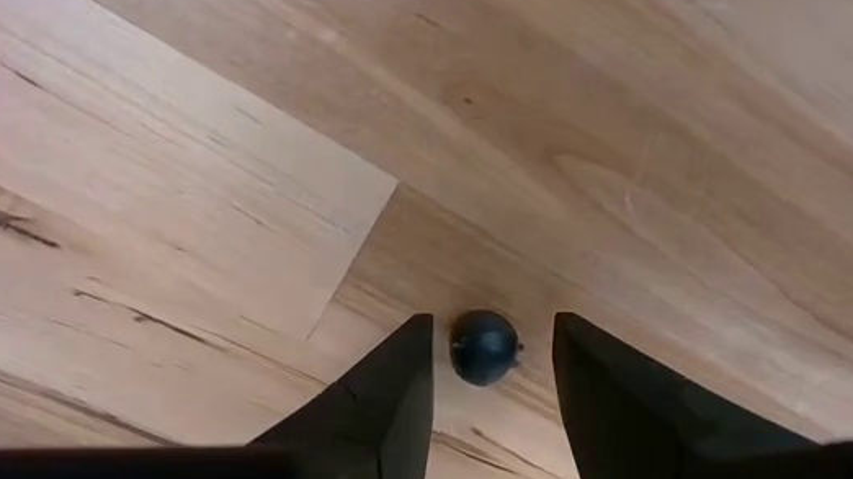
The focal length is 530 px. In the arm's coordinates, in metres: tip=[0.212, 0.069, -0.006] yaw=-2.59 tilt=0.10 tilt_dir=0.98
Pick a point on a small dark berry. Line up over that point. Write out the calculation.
Small dark berry: at (486, 347)
Going straight down, the gripper lands at: (500, 326)
Error right in the image ≈ -0.003 m
Error up in the image ≈ -0.004 m
Image right, in the arm's axes = (cos(yaw), sin(yaw)) = (cos(-2.59), sin(-2.59)) = (-0.852, -0.524)
Image up, in the arm's axes = (-sin(yaw), cos(yaw)) = (0.524, -0.852)
Move = error right · image right + error up · image up = -0.003 · (-0.852, -0.524) + (-0.004) · (0.524, -0.852) = (0.000, 0.005) m
Goal = tip + move = (0.212, 0.069) + (0.000, 0.005) = (0.212, 0.074) m
Length of the move = √(0.000² + 0.005²) = 0.005 m
Lined up before moving (within 0.02 m)? 0.005 < 0.02, so yes
